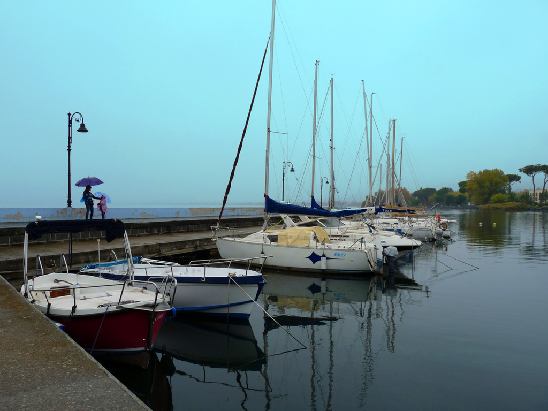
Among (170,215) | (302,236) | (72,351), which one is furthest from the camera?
(170,215)

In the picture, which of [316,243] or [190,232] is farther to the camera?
[190,232]

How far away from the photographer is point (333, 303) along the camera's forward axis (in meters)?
10.9

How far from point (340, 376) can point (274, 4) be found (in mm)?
18841

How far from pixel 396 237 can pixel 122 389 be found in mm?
17150

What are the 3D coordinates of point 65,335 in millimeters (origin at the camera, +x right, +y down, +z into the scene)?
(-2841, 1771, 4848)

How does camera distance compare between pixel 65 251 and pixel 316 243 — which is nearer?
pixel 65 251

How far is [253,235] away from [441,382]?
11.2 m

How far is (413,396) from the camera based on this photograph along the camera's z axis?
5441 mm

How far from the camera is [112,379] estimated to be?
145 inches

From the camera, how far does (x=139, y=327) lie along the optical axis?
20.5ft

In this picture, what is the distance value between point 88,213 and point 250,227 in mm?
13435

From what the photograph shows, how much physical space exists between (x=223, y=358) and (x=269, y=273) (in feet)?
25.9

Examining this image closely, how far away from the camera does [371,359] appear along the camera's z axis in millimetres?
6754

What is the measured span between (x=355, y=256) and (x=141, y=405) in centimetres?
1184

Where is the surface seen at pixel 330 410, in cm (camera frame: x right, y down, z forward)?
(81, 295, 512)

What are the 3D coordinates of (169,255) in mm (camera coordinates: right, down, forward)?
(-4557, 2156, 15531)

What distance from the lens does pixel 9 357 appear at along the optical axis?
408 centimetres

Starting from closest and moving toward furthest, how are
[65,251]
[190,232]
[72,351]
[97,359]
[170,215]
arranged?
[72,351]
[97,359]
[65,251]
[190,232]
[170,215]

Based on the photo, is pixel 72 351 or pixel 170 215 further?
pixel 170 215

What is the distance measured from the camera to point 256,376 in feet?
20.4

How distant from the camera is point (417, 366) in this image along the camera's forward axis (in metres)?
6.42

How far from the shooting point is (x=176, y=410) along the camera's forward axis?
5176 millimetres
